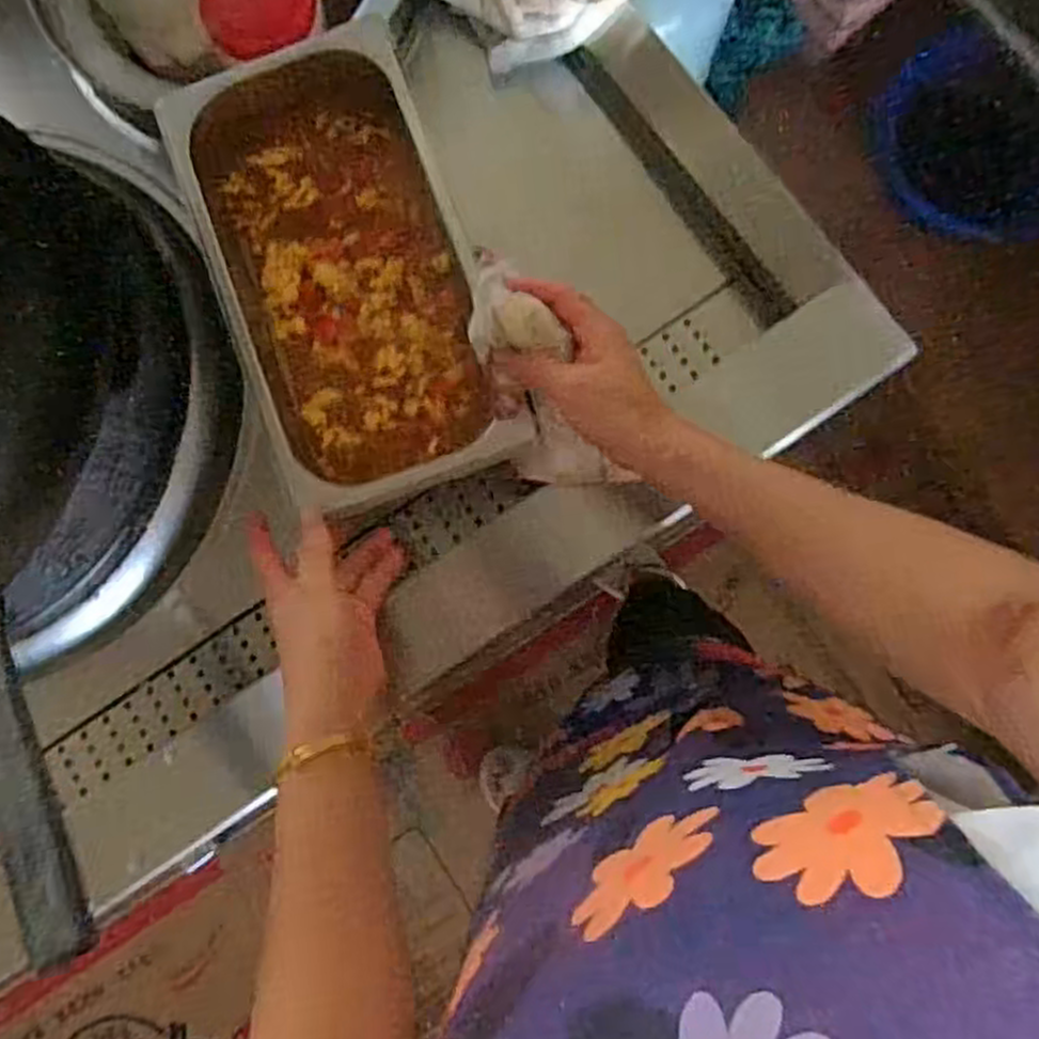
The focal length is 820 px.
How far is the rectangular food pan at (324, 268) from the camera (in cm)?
59.6
